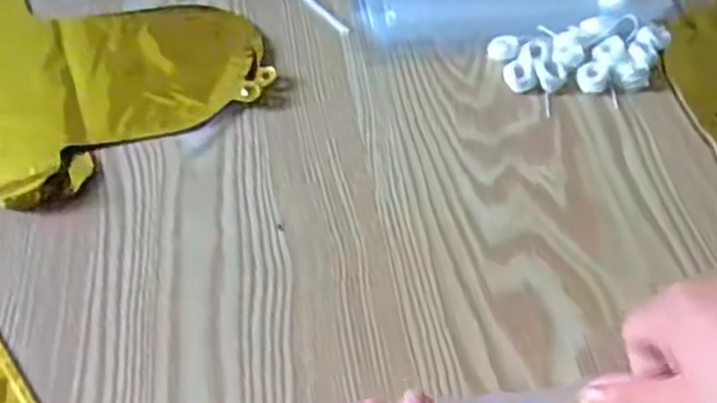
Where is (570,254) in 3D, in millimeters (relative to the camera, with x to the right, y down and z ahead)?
(113, 28, 384)

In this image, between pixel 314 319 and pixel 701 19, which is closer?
pixel 314 319

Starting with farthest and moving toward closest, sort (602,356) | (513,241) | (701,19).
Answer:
(701,19) > (513,241) > (602,356)

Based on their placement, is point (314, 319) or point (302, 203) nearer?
point (314, 319)

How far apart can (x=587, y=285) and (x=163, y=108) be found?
10.70 inches

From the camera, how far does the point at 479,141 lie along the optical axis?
0.432 metres

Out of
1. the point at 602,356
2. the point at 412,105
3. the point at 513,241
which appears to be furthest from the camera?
the point at 412,105

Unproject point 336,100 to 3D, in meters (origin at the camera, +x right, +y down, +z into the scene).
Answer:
(-0.014, -0.064, 0.456)

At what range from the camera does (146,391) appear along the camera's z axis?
1.129 ft

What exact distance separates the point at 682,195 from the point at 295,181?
0.722 feet

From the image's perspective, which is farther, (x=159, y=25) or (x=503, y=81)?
(x=159, y=25)

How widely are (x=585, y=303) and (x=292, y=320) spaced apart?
0.485 feet

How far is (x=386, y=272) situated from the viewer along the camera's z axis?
1.246 feet

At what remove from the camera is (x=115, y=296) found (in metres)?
0.375

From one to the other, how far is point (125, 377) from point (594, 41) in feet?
1.146

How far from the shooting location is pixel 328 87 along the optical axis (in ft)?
1.521

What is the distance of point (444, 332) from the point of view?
35.8cm

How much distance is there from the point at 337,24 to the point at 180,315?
236mm

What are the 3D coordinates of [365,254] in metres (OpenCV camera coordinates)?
(0.004, 0.028, 0.386)

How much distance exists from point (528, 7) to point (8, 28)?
366 mm

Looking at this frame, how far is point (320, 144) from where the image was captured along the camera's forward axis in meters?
0.434

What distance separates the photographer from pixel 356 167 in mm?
422

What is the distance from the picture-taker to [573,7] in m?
0.494
